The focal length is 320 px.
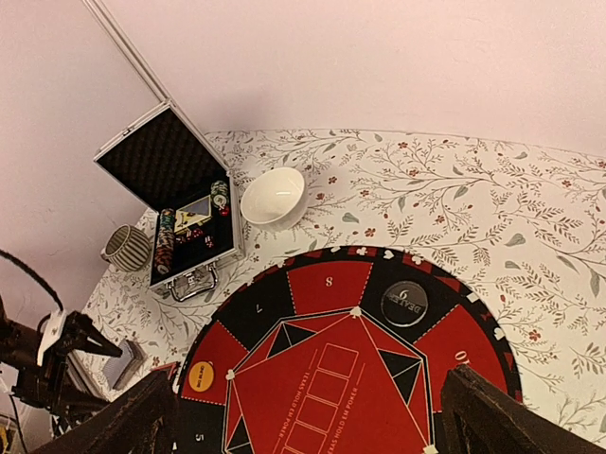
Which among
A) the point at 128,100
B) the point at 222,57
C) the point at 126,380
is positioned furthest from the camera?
the point at 128,100

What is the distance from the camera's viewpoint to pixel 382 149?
573mm

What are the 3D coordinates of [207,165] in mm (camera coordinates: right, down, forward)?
(-198, -121, 636)

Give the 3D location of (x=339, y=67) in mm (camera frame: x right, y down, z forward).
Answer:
(62, -279, 523)

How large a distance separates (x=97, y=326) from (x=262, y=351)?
455 mm

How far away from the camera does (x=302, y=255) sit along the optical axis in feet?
1.647

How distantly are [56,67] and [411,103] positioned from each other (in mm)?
805

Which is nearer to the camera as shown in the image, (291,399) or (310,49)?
(291,399)

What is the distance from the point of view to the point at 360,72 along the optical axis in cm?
51.2

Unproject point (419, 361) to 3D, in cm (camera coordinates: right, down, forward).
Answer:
(13.6, 16.1, 34.1)

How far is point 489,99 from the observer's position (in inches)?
16.77

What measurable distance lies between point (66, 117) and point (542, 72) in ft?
3.164

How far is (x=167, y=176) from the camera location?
620mm

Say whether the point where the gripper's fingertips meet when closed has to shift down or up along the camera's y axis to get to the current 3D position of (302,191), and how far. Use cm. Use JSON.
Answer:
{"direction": "up", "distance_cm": 10.4}

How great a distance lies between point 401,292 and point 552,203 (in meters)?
0.266

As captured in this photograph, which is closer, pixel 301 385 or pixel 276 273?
pixel 301 385

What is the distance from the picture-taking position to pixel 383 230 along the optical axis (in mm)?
473

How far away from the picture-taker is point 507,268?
1.175ft

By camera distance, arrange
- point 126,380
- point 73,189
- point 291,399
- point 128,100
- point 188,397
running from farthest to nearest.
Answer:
point 128,100, point 73,189, point 126,380, point 188,397, point 291,399

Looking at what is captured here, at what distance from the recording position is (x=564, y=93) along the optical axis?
1.107 feet

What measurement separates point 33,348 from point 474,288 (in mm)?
543

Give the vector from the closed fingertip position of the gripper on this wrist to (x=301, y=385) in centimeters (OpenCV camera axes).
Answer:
(-0.5, 15.3, 28.5)

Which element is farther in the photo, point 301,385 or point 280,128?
point 280,128

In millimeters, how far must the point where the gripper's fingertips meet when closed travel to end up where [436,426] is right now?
295

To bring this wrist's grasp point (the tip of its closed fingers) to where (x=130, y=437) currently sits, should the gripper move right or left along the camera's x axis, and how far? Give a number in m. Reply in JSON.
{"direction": "left", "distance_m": 0.047}

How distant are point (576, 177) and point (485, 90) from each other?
20.1 centimetres

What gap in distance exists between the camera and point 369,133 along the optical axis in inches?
24.17
